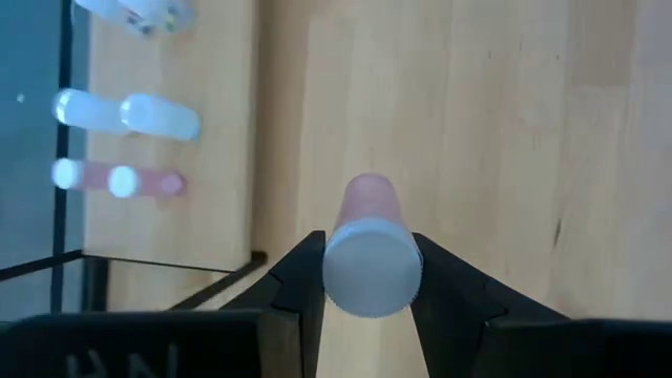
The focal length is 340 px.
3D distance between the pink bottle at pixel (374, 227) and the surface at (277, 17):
34.3 centimeters.
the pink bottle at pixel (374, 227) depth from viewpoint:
8.3 centimeters.
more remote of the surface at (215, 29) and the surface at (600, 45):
The surface at (215, 29).
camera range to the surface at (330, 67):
34.2 centimeters.
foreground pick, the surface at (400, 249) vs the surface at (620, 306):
The surface at (400, 249).
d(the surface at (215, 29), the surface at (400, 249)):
32.4 centimeters.
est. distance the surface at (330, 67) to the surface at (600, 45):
23.5 centimeters.
